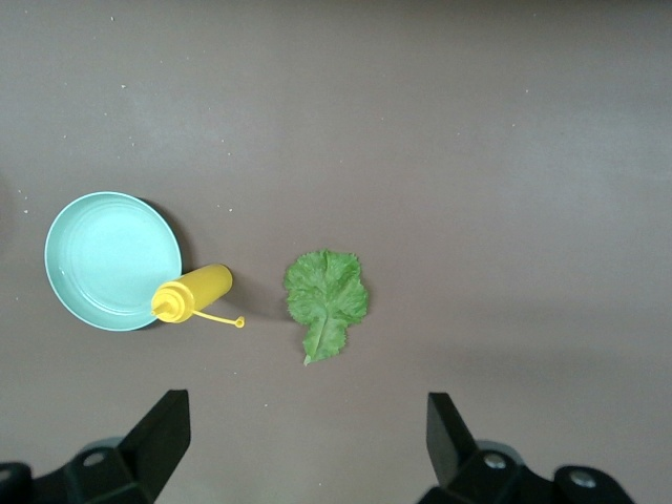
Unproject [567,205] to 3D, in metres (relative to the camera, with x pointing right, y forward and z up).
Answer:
(0.309, 0.545, 0.066)

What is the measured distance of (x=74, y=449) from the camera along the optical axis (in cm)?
64.0

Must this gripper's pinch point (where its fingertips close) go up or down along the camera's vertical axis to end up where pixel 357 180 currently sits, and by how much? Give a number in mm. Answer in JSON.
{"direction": "up", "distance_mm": 161}

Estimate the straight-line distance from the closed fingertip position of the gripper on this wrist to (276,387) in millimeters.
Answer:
471

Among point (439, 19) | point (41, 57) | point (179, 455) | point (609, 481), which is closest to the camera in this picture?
point (609, 481)

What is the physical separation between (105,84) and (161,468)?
0.59 metres

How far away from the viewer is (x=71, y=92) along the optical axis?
0.56m

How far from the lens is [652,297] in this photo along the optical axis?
1.823 ft

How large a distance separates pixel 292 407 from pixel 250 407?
0.211 ft

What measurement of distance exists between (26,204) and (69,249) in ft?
0.31

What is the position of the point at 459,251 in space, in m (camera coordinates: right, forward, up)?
(0.167, 0.562, 0.003)

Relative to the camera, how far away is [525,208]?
0.55 metres

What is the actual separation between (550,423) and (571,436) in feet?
0.12

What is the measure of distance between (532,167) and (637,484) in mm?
491

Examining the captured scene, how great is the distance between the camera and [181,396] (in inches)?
5.60

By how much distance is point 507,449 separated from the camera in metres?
0.59

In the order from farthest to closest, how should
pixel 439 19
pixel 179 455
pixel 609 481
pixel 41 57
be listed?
pixel 41 57, pixel 439 19, pixel 179 455, pixel 609 481

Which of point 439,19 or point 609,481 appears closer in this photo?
point 609,481

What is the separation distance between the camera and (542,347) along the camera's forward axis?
0.57 m

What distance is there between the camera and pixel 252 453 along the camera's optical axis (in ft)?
2.04

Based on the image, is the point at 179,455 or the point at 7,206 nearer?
the point at 179,455

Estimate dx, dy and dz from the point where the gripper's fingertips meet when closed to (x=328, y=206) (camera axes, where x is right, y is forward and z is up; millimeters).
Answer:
(-4, 400, 126)

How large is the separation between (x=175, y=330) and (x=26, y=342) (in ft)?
0.79

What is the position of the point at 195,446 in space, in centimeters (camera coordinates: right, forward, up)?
(-22.2, 62.7, -30.0)

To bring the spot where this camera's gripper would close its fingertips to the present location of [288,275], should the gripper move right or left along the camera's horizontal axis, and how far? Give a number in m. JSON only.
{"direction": "left", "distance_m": 0.061}

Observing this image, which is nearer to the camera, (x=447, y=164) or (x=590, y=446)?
(x=447, y=164)

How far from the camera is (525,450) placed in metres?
0.60
